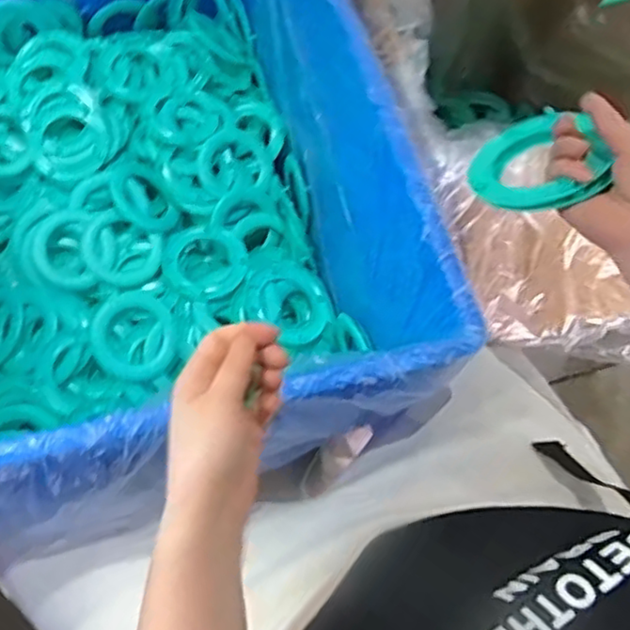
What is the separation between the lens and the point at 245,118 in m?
0.892

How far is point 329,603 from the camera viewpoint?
1.470 ft

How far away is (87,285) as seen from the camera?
75.2 centimetres

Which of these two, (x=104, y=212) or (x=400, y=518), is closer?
(x=400, y=518)

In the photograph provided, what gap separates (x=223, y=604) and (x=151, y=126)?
2.092ft

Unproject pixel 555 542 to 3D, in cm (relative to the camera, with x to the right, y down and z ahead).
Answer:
(15.4, 15.1, 47.5)

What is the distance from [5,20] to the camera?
0.802 metres

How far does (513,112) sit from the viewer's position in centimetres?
113.4

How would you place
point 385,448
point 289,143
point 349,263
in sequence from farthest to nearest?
point 289,143
point 349,263
point 385,448

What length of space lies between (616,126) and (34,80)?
69.5 centimetres

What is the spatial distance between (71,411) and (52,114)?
0.393 meters

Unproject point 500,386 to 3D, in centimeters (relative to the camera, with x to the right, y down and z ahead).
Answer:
(15.9, 6.3, 61.8)

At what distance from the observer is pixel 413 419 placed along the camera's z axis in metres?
0.613

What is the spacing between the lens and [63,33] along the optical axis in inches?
33.05

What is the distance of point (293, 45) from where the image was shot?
755mm

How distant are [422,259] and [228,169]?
14.03 inches

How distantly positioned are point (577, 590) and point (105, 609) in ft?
1.241

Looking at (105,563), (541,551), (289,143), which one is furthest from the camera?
(289,143)

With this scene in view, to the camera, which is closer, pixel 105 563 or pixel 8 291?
pixel 105 563

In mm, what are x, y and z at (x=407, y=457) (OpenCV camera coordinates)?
(73, 122, 581)

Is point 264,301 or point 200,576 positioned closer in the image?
point 200,576

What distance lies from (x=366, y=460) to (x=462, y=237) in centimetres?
23.4

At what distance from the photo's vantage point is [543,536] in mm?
477
